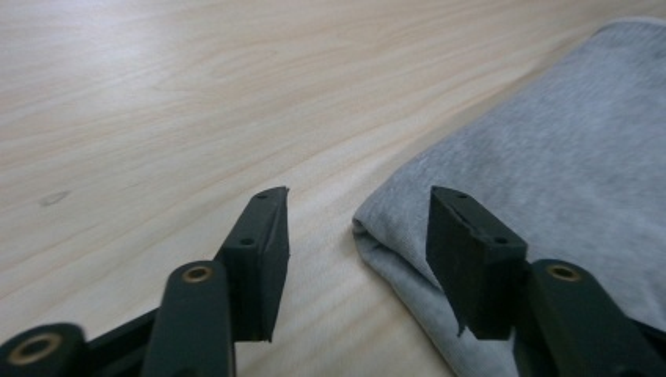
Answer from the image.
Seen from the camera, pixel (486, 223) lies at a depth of 0.08m.
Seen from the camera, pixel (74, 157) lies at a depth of 0.13m.
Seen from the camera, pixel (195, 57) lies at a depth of 0.17m.
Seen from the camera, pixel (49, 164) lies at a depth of 0.13m.
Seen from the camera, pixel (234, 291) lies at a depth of 0.07m.
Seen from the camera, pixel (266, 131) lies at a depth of 0.16m.
